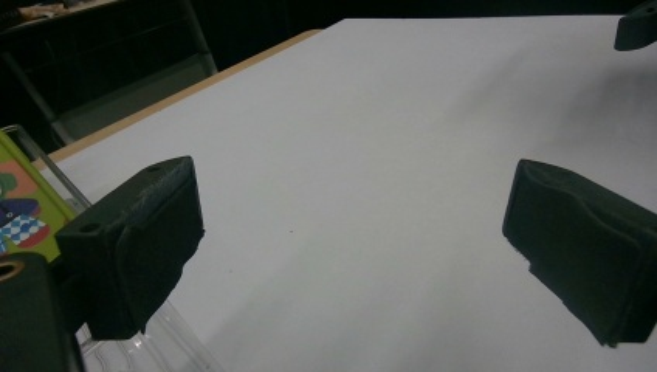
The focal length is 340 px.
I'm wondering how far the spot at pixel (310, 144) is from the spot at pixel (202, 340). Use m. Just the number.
0.182
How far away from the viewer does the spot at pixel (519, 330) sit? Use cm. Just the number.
14.5
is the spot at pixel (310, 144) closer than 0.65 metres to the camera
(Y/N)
Y
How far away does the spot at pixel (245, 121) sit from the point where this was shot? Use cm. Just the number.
36.4
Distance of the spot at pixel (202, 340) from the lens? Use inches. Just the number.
6.6
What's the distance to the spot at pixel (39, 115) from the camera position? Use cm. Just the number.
131.4
